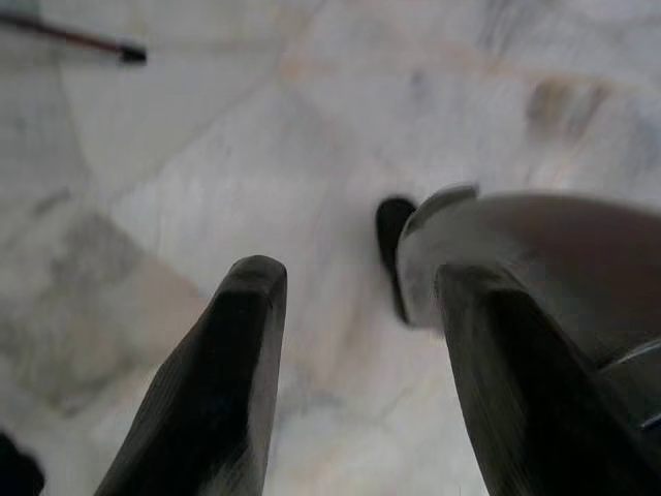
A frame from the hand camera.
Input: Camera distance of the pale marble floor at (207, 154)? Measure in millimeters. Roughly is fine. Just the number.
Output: 616
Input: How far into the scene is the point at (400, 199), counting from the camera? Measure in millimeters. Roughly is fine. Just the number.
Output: 620
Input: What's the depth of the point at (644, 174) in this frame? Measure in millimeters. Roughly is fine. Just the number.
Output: 618
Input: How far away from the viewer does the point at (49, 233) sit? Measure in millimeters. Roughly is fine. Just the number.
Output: 631
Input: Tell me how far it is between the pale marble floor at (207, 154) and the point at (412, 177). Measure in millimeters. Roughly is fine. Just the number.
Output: 305
